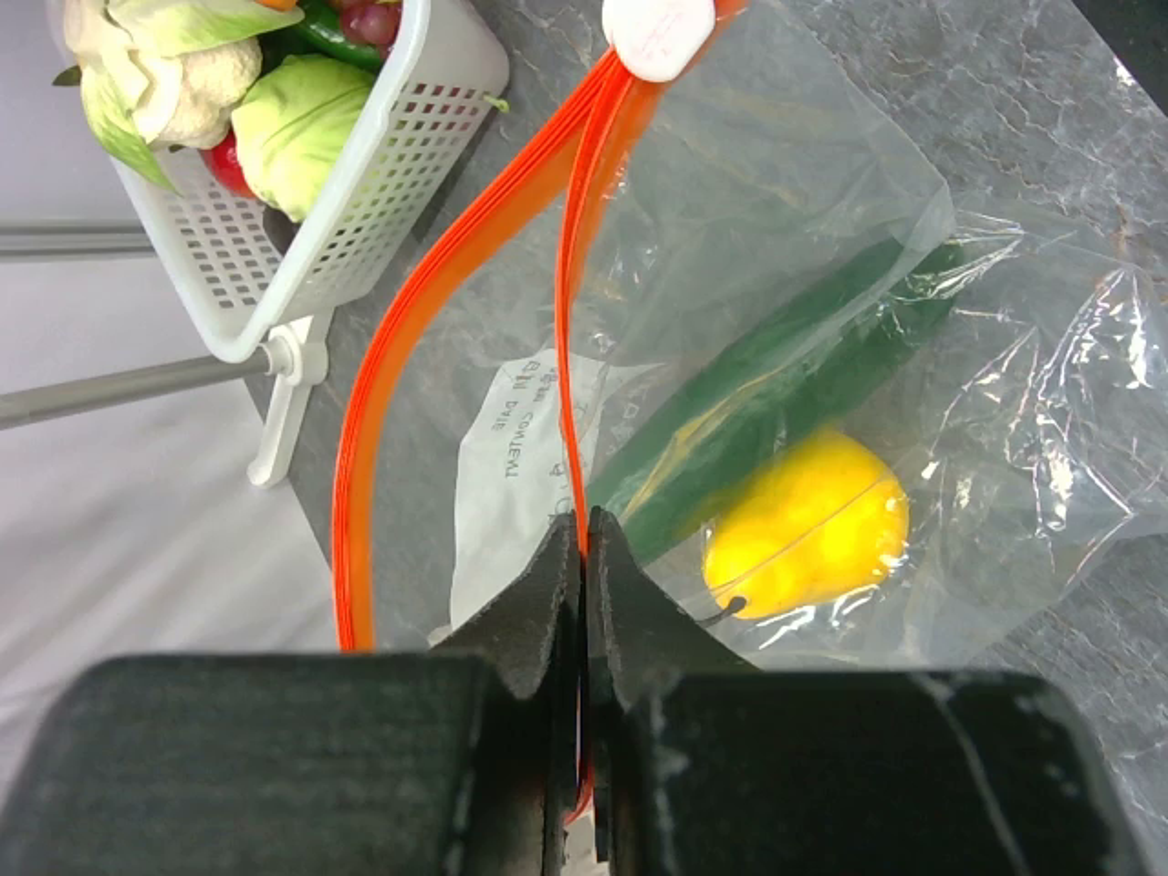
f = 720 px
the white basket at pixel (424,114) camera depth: 13.8 inches.
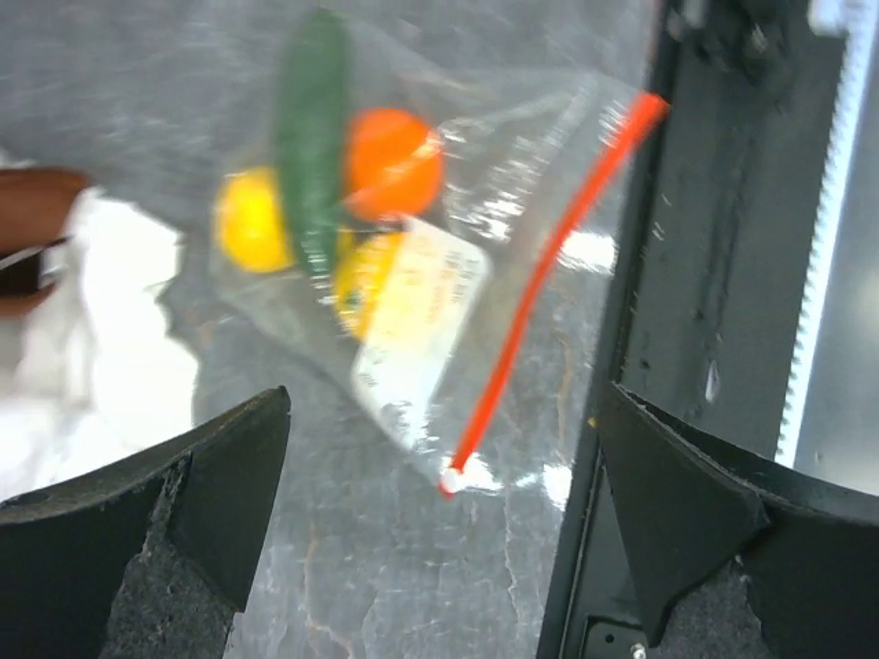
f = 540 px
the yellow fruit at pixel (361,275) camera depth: 12.8 inches.
